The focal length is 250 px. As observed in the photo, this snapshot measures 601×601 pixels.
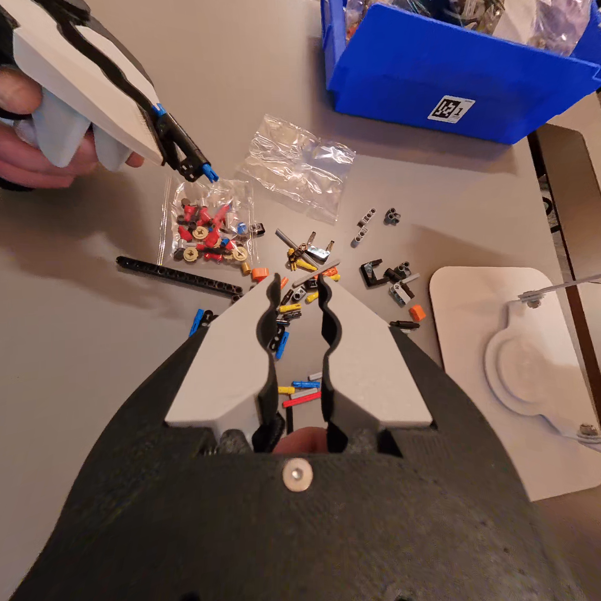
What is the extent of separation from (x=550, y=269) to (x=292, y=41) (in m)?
0.428

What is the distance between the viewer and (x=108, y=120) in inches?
4.55

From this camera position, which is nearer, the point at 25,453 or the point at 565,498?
the point at 25,453

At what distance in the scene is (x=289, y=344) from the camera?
225 mm

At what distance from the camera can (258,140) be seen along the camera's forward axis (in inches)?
10.52

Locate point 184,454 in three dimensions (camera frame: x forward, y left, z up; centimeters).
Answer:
(5.6, 2.6, -3.4)

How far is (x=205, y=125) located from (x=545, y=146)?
0.470 metres

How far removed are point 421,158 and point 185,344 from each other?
0.352 metres

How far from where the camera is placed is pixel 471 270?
0.922 feet

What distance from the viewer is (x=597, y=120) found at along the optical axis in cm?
41.1

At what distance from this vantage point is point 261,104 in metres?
0.283

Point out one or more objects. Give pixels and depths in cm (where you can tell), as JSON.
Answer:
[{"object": "blue bin", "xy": [455, 74], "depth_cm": 25.6}, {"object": "long black beam", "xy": [178, 276], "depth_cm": 21.4}, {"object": "empty clear bag", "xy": [299, 165]}, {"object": "assembly", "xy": [187, 152], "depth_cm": 12.5}]

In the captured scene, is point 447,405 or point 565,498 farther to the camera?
point 565,498

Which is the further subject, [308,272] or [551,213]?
[551,213]

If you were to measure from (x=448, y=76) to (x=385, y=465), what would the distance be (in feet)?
1.184

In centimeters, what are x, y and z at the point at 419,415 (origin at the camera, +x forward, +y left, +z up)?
(6.5, -3.1, -2.9)

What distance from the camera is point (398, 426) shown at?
63mm

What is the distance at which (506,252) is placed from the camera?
0.303 metres
